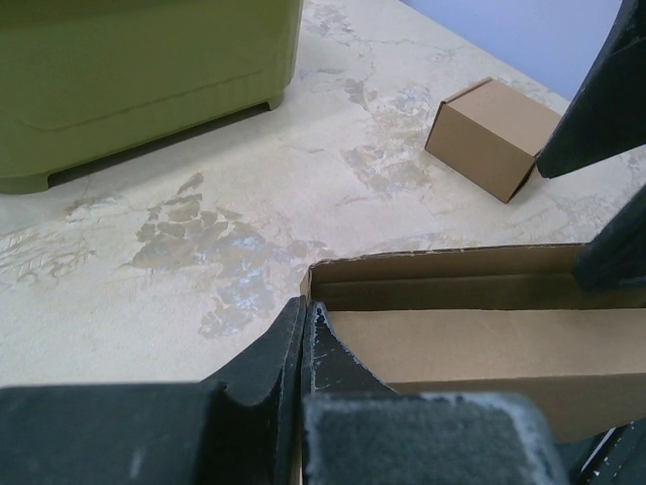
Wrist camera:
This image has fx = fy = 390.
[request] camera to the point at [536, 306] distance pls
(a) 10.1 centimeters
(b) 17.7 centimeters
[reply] b
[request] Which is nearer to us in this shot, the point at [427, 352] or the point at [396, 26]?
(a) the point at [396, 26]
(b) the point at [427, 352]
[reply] b
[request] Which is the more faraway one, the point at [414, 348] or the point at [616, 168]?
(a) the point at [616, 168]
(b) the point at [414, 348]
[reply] a
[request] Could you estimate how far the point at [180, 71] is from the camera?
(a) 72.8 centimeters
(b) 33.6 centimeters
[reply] b
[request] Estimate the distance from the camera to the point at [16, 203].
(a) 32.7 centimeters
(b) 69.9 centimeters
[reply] a
